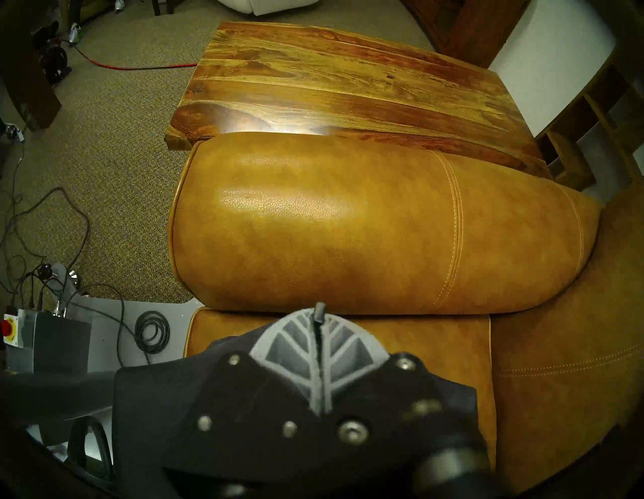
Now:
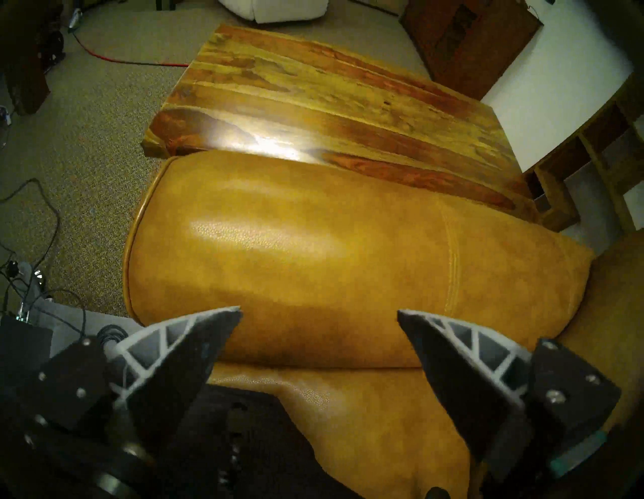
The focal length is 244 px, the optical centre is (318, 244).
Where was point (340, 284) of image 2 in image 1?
[354, 233]
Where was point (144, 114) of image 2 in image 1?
[159, 115]
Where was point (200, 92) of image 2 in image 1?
[212, 87]
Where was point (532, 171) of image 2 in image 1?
[545, 134]
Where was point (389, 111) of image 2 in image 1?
[392, 84]
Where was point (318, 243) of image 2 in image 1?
[331, 198]
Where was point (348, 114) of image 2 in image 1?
[353, 91]
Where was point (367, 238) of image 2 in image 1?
[375, 192]
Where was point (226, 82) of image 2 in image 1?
[234, 74]
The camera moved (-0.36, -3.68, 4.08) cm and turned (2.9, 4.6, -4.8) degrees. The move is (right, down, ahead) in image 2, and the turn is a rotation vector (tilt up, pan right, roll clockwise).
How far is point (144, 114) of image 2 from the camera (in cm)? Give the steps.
In image 1: (159, 115)
Lens distortion: too large to triangulate
Depth: about 105.3 cm
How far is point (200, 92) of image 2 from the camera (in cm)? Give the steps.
In image 1: (212, 87)
Lens distortion: too large to triangulate
Depth: about 55.0 cm
